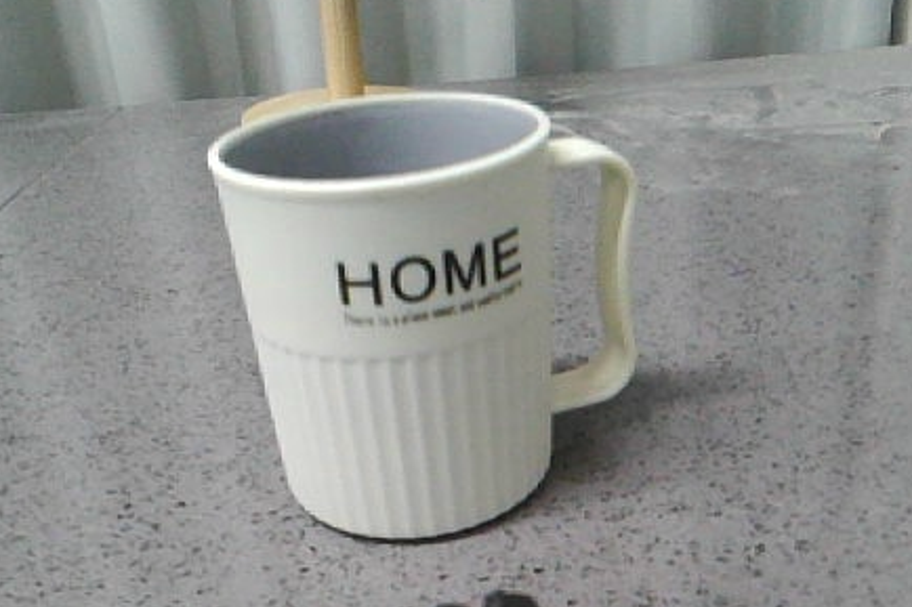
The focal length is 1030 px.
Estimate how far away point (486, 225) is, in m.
0.234
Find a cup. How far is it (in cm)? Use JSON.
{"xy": [391, 217], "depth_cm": 22.3}
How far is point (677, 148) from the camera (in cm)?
55.9
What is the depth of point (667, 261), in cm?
42.3
